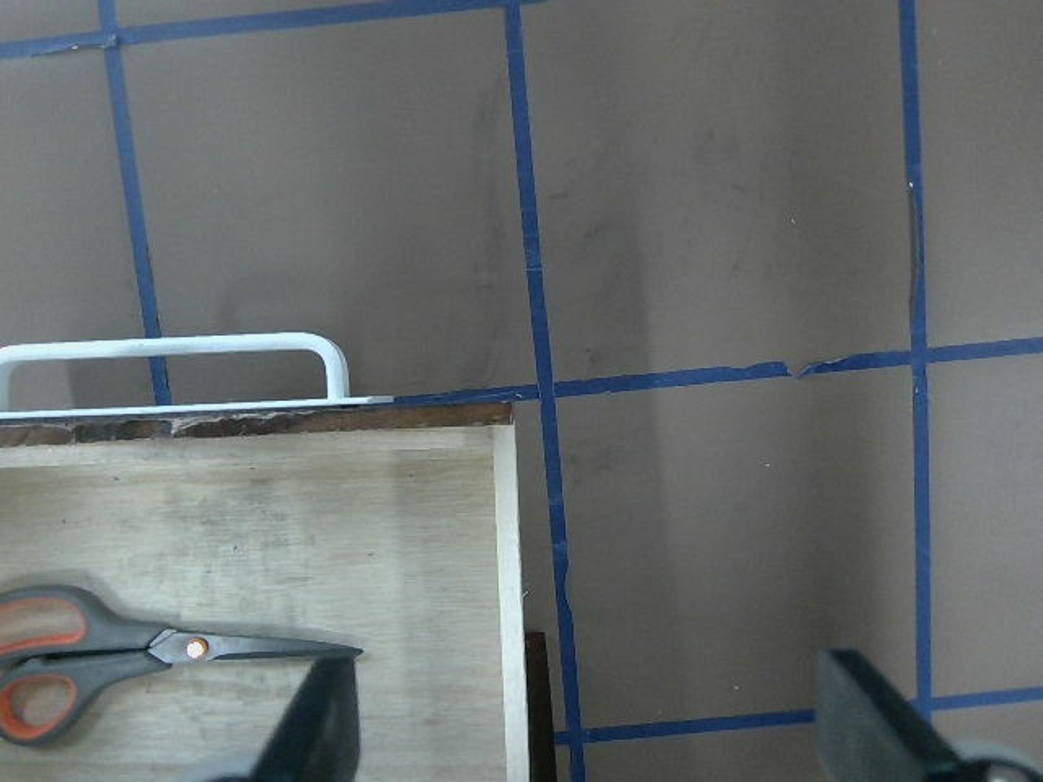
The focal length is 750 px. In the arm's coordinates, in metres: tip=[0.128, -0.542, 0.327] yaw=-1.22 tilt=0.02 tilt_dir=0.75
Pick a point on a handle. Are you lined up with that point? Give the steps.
Handle: pixel (44, 693)
Going straight down, the gripper lands at: (548, 442)
Gap right in the image ≈ -0.253 m
Gap up in the image ≈ -0.104 m
Image right, in the arm's axes = (cos(yaw), sin(yaw)) = (cos(-1.22), sin(-1.22)) = (0.344, -0.939)
Image up, in the arm's axes = (-sin(yaw), cos(yaw)) = (0.939, 0.344)
Move = gap right × image right + gap up × image up = -0.253 × (0.344, -0.939) + (-0.104) × (0.939, 0.344) = (-0.185, 0.202) m
New position = tip + move = (0.128, -0.542) + (-0.185, 0.202) = (-0.057, -0.340) m
Length of the move = √((-0.185)² + 0.202²) = 0.274 m
Lined up (within 0.02 m)? 0.274 ≥ 0.02, so no
